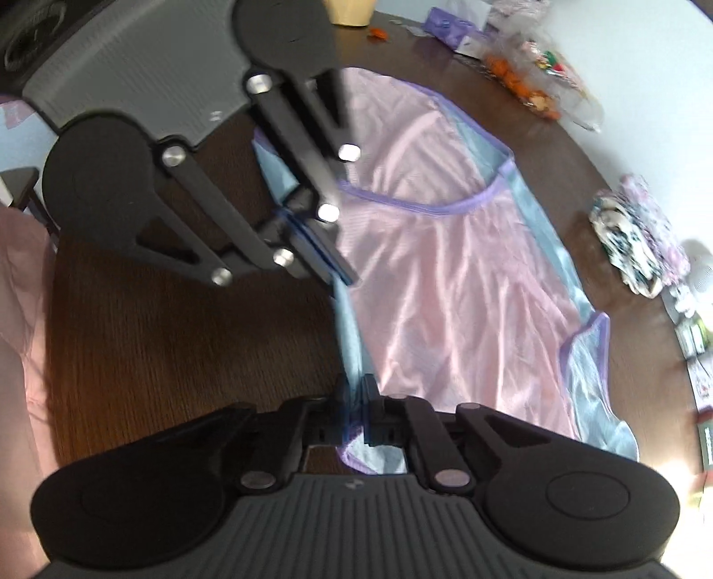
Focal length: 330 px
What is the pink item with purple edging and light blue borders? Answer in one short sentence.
It is a piece of fabric that looks like a sleeveless garment.
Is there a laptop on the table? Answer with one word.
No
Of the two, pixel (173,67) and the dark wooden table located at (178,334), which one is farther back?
the dark wooden table located at (178,334)
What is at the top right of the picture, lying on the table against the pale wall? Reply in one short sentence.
It is a clear plastic bag with orange items inside.
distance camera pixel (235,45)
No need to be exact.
3 inches
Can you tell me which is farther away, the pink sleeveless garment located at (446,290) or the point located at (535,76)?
the point located at (535,76)
